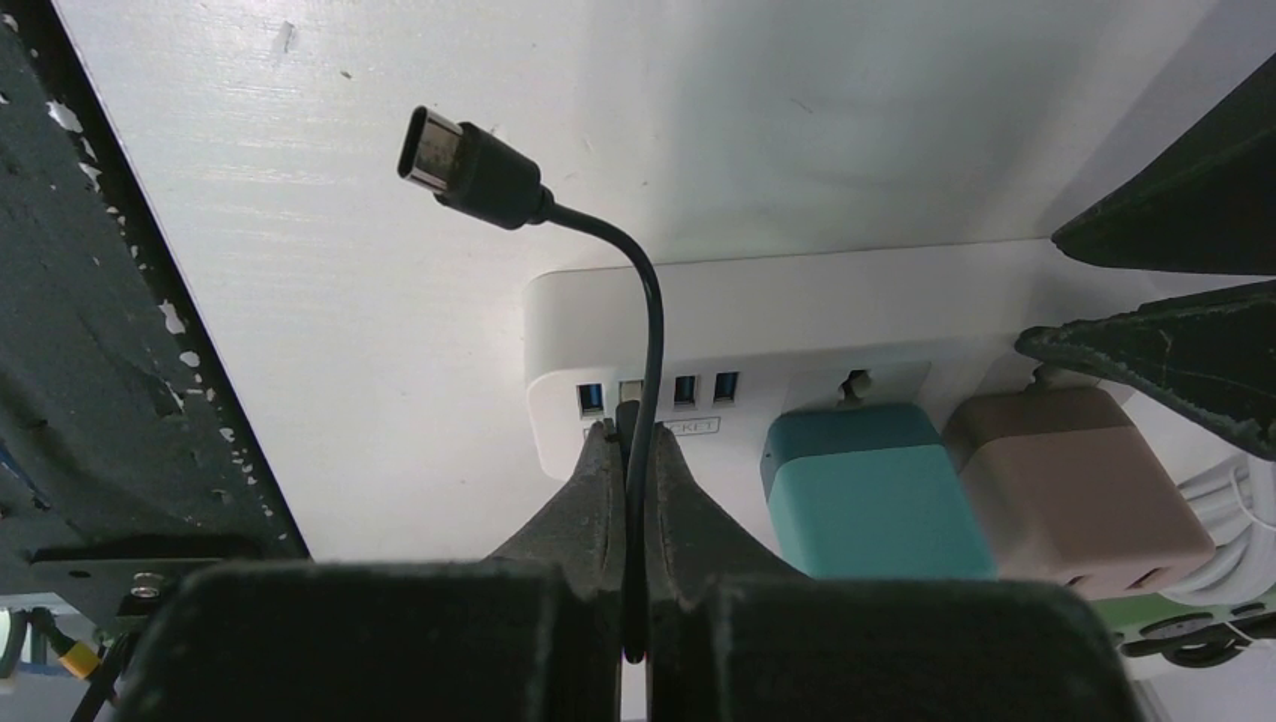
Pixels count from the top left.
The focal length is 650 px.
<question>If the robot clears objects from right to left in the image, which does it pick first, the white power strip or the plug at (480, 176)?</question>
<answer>the white power strip</answer>
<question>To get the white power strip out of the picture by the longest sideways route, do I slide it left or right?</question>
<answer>left</answer>
